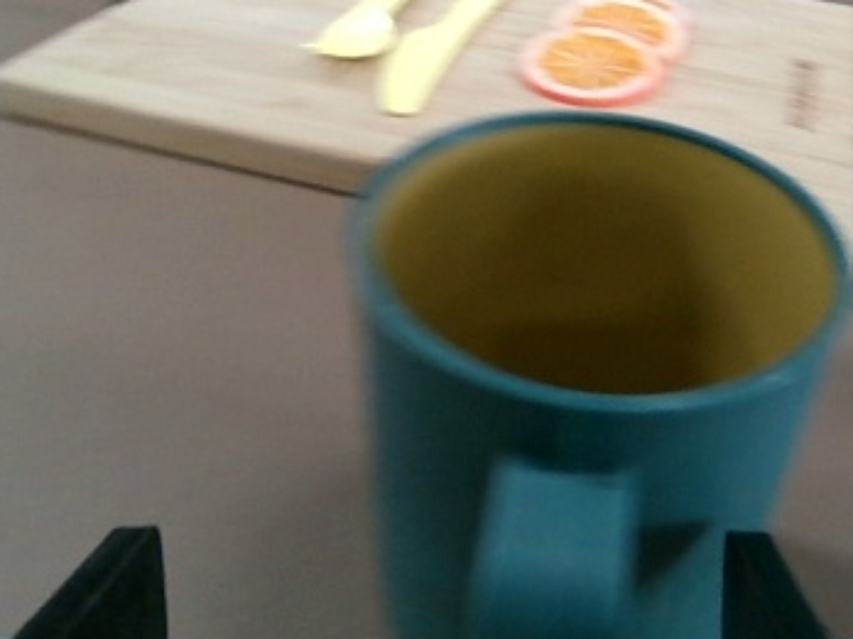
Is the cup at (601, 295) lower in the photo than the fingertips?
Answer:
No.
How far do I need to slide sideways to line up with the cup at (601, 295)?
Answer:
3.1 cm right, approximately.
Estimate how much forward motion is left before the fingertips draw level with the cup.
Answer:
4.0 cm in the pointing direction.
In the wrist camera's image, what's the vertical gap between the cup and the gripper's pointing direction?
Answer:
4.4 cm up.
